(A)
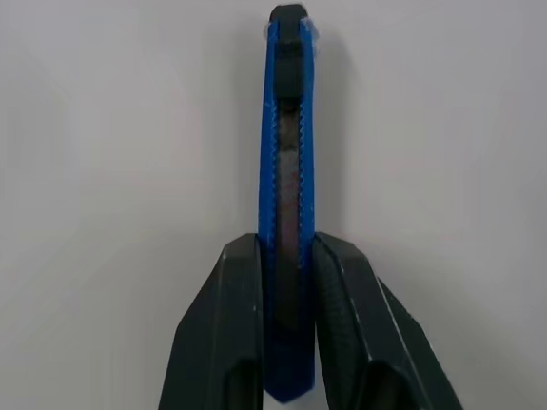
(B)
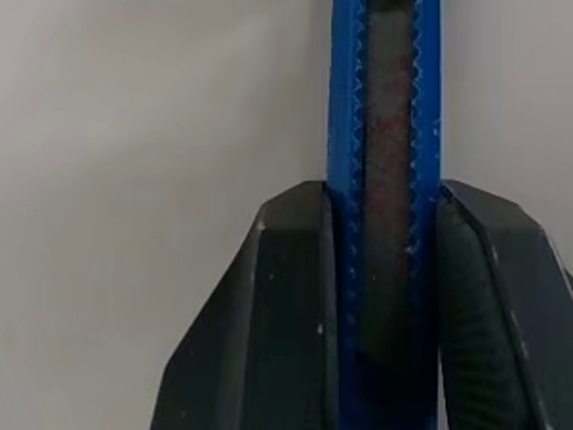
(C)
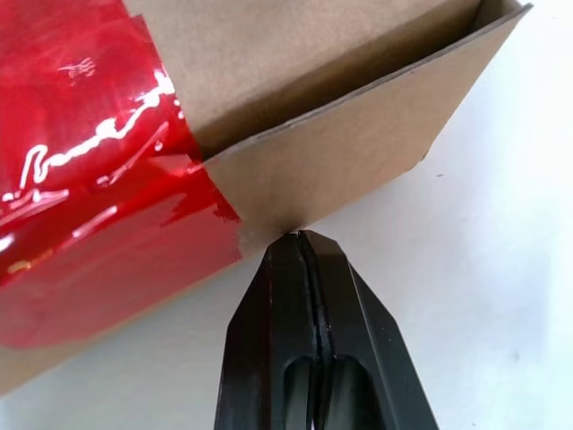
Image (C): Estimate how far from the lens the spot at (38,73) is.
2.2 inches
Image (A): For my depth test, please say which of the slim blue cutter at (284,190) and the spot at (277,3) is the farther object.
the spot at (277,3)
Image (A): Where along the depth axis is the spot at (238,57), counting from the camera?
4.9 inches
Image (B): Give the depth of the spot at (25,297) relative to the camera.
4.1 inches
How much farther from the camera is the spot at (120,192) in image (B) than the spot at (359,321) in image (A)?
1.7 inches
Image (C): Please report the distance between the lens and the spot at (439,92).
2.7 inches
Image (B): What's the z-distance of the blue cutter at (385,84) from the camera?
3.7 inches
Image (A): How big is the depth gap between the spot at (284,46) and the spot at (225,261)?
1.1 inches
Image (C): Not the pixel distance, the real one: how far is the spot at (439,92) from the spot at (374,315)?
1.7 inches
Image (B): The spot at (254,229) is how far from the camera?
3.1 inches
